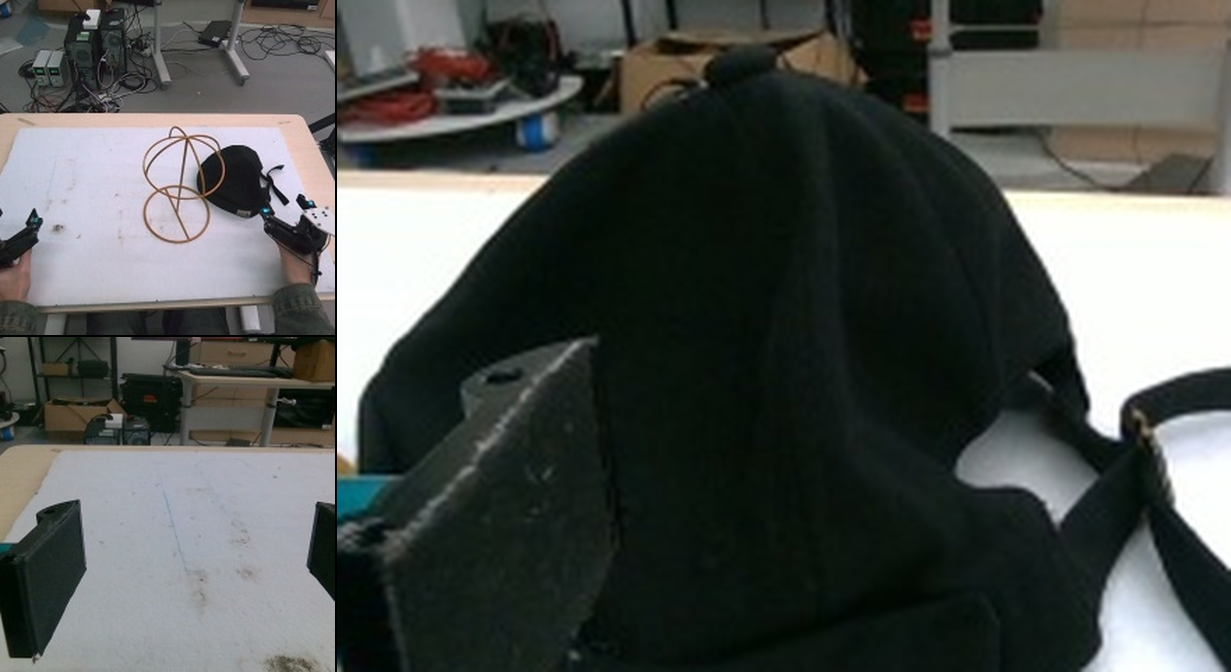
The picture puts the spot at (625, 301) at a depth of 19.5 centimetres.
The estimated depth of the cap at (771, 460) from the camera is 15.9 centimetres.
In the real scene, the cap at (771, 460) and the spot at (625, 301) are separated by 5.4 centimetres, point to point.
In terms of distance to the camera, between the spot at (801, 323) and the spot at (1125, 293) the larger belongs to the spot at (1125, 293).
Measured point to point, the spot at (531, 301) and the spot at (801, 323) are 7.2 centimetres apart.
